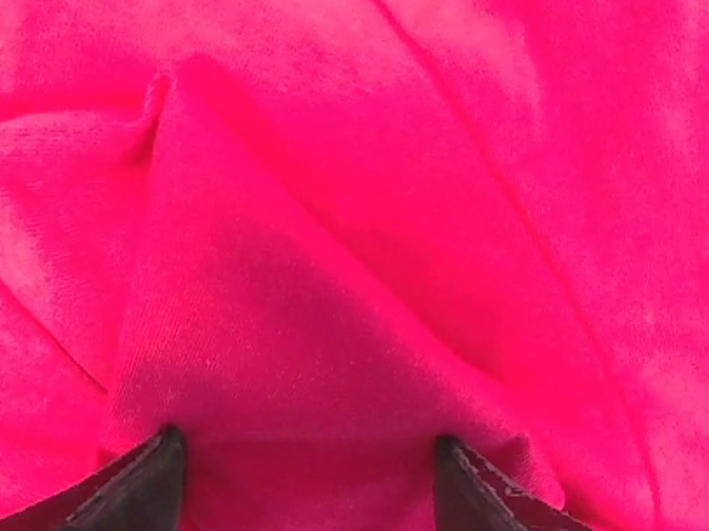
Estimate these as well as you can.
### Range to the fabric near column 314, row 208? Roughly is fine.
About 14 cm.

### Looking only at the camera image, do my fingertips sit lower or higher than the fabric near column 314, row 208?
Lower.

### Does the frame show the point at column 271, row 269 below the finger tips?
No.

